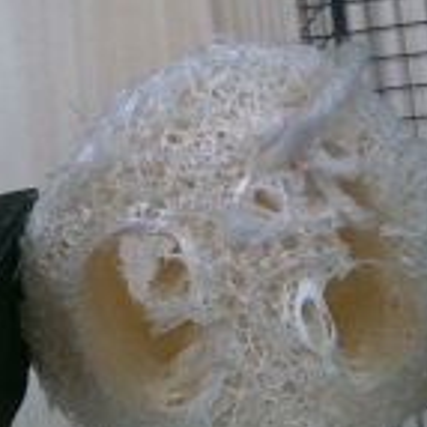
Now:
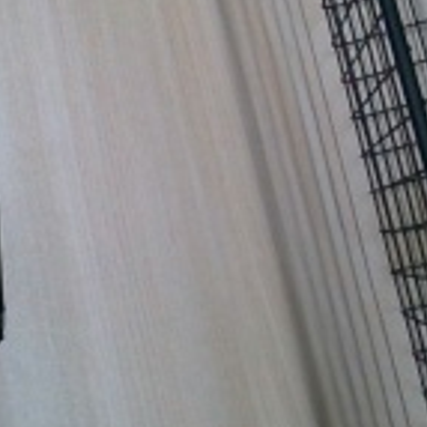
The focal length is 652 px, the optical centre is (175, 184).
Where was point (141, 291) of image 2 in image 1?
hidden
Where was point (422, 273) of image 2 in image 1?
hidden
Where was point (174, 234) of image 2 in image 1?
hidden
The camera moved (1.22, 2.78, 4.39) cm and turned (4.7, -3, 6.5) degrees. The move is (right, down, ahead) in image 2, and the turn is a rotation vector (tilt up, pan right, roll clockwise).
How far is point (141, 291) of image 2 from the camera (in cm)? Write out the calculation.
Same point in image 1: hidden, so can't triangulate
Depth by eye ≈ 22.3 cm
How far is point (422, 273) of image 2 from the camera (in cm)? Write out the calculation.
Same point in image 1: hidden, so can't triangulate
Depth by eye ≈ 21.4 cm
